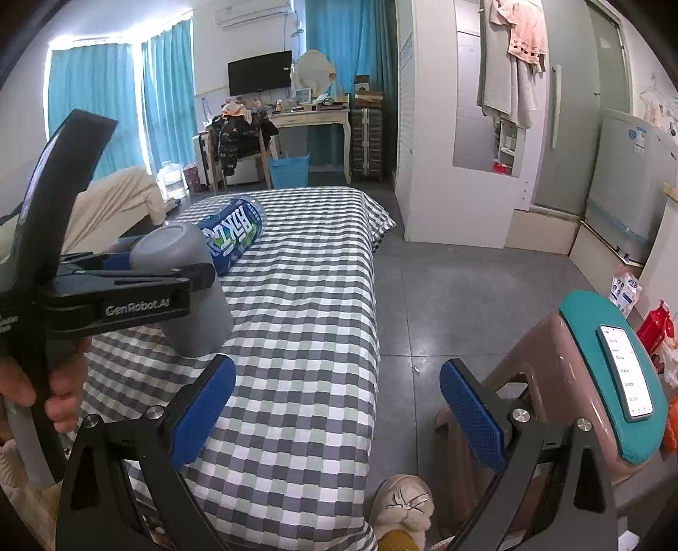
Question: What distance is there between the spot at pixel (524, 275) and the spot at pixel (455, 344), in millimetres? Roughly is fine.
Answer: 691 millimetres

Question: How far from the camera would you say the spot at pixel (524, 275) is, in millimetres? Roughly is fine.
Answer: 1126 millimetres

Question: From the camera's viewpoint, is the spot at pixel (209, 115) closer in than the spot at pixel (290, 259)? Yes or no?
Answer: No

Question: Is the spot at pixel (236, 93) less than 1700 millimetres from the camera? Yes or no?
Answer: No

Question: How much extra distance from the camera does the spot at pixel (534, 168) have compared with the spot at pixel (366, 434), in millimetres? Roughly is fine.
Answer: 868 millimetres

